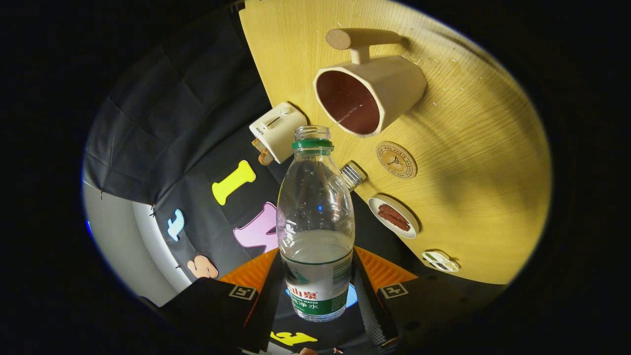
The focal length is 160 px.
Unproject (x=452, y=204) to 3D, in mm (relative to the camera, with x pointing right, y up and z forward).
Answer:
(250, -45, 230)

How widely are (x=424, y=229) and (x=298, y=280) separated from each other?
0.427m

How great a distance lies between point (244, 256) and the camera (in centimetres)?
68.5

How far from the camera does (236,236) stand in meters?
0.721

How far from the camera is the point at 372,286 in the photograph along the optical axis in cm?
7.5

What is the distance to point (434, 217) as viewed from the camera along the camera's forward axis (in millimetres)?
304

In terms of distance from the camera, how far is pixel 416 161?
0.821ft

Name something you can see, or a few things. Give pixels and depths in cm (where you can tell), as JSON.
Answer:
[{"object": "bottle", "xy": [316, 222], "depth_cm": 9.9}, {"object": "table", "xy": [468, 147]}]

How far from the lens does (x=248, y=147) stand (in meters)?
0.880

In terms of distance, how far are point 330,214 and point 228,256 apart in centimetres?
89.6

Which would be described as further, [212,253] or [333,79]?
[212,253]

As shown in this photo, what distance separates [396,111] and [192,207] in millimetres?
1181

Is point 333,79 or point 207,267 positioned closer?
point 333,79

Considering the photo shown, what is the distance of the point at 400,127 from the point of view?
0.224 m

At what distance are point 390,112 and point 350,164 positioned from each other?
1.147 ft

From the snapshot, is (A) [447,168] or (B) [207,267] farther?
(B) [207,267]

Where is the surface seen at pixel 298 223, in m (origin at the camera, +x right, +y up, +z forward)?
(-0.014, -0.029, 0.099)

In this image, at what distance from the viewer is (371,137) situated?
0.305 metres
